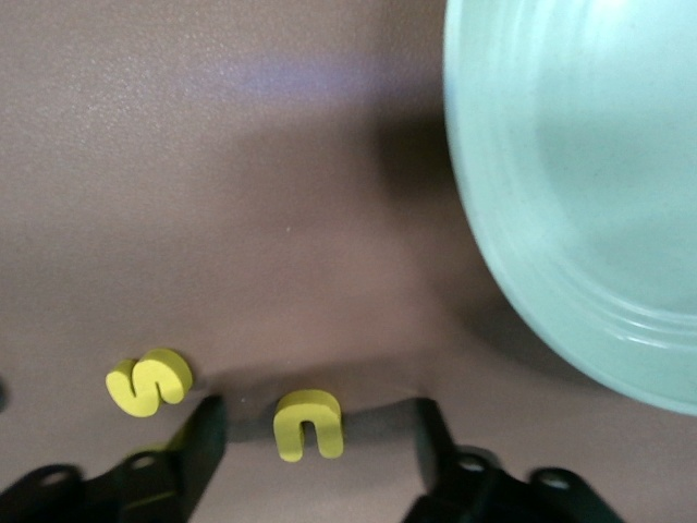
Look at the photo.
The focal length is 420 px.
Query: The blue plate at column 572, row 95 on the left side of the tool?
Result: Nope
